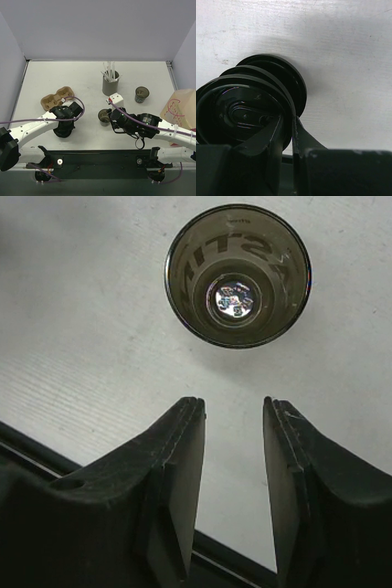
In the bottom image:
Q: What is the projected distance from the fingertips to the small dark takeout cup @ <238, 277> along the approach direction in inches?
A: ~7.1 inches
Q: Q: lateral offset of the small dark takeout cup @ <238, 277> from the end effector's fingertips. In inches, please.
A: Right by 0.2 inches
